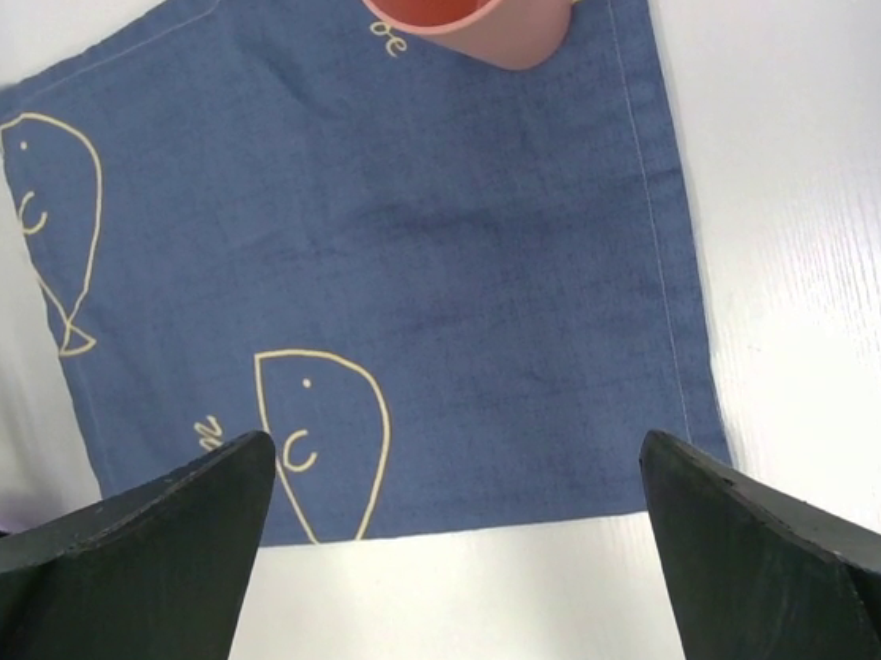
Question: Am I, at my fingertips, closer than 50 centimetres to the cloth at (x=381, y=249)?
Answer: Yes.

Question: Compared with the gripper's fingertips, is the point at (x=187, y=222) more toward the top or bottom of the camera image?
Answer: The point at (x=187, y=222) is closer to the top edge than the gripper's fingertips.

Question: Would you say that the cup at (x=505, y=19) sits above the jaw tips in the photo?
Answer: Yes.

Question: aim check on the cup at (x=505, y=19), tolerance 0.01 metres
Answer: No.

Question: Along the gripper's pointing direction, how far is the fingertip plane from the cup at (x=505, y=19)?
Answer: Still 8.1 inches.

